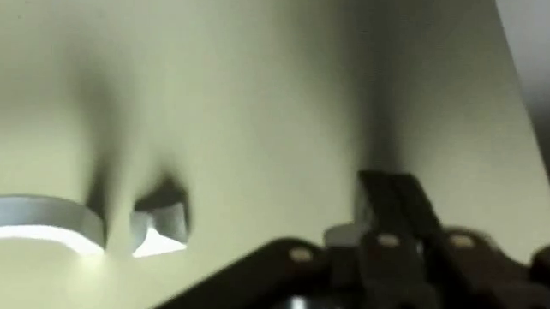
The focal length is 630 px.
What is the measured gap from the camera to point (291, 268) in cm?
11.5

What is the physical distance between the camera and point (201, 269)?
0.181 metres

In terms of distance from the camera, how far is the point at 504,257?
0.125 metres

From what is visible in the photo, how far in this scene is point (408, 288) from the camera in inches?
4.07

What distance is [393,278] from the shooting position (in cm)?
10.8

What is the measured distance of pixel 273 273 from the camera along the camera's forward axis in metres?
0.114

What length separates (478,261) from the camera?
12.2 centimetres

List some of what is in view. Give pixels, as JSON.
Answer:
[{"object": "small square lock knob", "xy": [159, 228]}]
